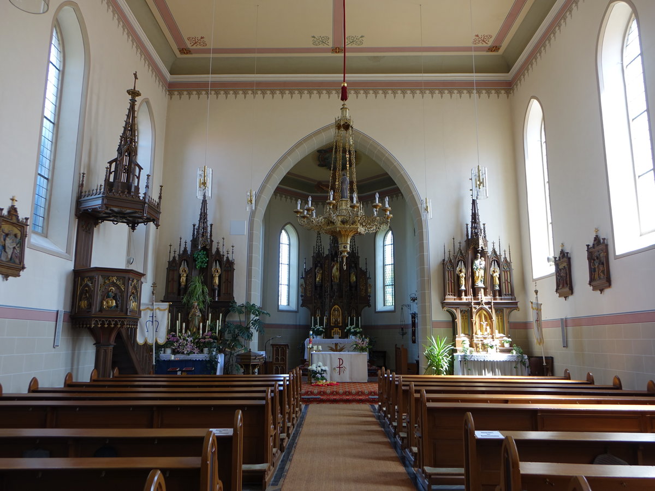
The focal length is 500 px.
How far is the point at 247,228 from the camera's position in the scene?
1405 cm

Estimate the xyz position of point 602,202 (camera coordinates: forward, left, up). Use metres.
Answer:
(9.50, -5.22, 0.82)

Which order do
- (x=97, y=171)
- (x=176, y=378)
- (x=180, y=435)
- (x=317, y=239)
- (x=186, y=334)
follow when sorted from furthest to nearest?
1. (x=317, y=239)
2. (x=186, y=334)
3. (x=97, y=171)
4. (x=176, y=378)
5. (x=180, y=435)

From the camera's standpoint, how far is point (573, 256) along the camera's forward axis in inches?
421

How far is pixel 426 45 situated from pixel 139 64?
25.1 feet

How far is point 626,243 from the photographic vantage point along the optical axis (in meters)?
8.85

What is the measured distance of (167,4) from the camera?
40.0ft

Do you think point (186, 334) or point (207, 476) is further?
point (186, 334)

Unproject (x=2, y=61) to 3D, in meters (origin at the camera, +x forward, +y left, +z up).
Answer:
(7.14, 4.65, 2.63)

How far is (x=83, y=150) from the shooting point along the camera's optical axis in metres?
9.57

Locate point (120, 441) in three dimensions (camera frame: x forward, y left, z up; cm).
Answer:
(361, 149, -142)

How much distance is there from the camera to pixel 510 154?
47.4 feet

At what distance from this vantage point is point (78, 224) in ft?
30.4

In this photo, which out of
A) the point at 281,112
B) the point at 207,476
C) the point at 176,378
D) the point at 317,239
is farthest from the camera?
the point at 317,239

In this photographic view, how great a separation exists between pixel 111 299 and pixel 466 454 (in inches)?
278

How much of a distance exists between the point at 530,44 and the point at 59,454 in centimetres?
1356

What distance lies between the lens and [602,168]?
954 cm

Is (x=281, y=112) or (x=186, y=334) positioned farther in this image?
(x=281, y=112)

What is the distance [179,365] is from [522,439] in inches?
385

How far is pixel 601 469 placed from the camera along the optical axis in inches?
104

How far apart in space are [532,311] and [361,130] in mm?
6811

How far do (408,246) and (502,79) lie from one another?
694cm

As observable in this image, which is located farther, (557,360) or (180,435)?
(557,360)
